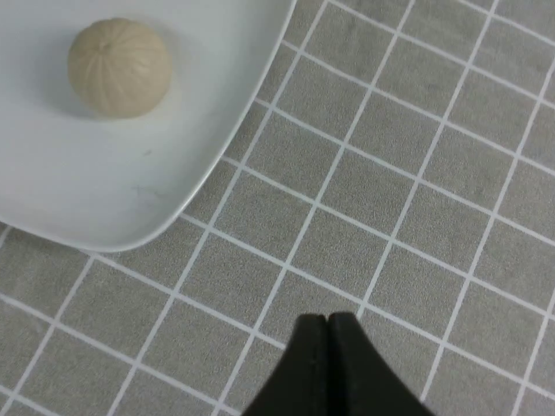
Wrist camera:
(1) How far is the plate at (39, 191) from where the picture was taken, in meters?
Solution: about 0.305 meters
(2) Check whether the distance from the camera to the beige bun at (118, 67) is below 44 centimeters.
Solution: yes
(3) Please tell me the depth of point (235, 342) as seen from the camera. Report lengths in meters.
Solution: about 0.292 meters
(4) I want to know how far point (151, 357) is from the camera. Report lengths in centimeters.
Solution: about 28.9 centimeters
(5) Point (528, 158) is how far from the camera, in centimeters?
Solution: about 31.6 centimeters
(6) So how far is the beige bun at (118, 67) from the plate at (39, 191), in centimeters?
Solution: about 8.8 centimeters
